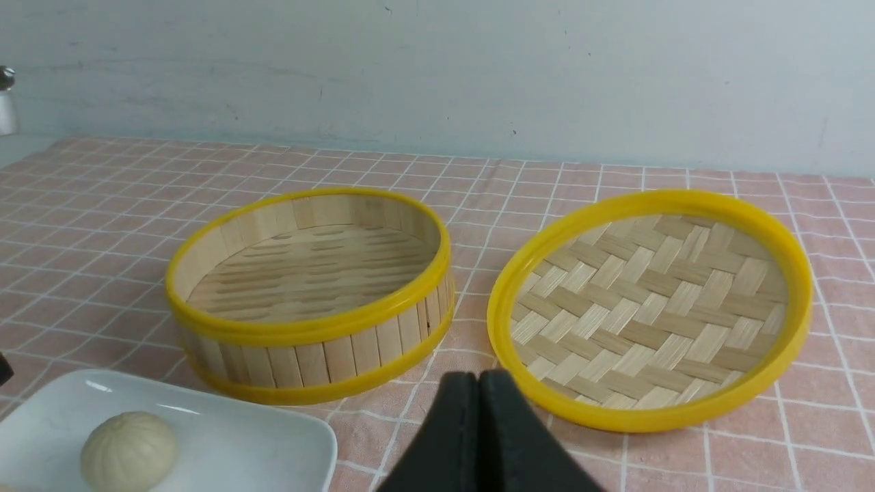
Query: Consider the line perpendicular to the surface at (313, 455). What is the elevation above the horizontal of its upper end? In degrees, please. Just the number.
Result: 51
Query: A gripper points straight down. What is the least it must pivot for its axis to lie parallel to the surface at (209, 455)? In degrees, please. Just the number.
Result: 86
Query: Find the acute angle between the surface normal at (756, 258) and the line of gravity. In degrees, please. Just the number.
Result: 35
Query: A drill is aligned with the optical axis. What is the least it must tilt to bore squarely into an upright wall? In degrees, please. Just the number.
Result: 30
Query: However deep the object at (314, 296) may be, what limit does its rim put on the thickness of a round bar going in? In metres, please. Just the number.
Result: 0.21
